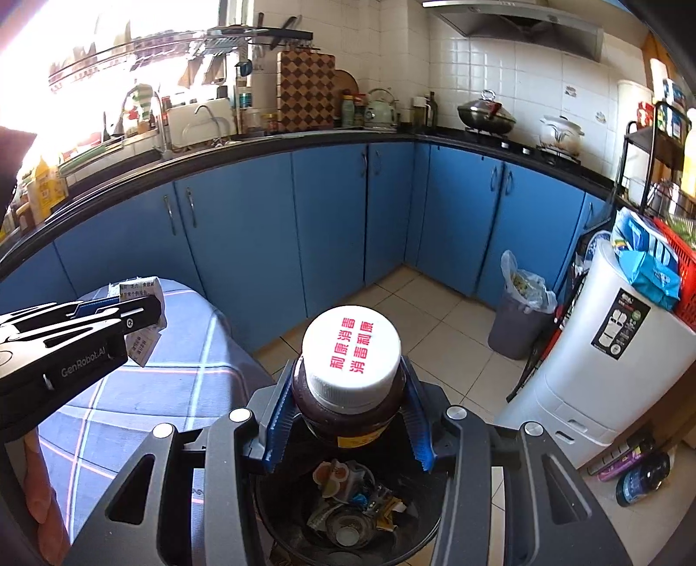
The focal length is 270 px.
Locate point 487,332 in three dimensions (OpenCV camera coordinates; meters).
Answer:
(0.667, 0.175, 1.150)

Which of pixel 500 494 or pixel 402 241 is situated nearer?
pixel 500 494

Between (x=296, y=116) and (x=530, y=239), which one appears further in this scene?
(x=296, y=116)

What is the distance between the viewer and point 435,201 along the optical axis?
1216mm

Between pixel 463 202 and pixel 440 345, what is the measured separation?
0.66m

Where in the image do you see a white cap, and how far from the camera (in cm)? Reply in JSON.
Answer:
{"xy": [350, 355], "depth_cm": 7.5}

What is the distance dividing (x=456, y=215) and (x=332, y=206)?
1.993 feet

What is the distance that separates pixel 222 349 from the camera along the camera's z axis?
29.3 centimetres

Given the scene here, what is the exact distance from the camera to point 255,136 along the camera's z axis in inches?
37.04

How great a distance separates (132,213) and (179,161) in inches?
7.02

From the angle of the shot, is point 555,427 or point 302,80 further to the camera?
point 302,80

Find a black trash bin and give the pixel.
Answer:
[348,544]

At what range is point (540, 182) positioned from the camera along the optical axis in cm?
80.0

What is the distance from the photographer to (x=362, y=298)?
1350 millimetres

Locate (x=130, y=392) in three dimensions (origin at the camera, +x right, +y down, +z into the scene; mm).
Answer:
(-263, 117, 229)

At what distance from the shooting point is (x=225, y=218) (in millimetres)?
694

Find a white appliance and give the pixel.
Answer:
[607,358]

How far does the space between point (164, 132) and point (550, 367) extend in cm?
147.1

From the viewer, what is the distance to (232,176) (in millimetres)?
646

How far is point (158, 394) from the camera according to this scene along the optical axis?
0.23 metres
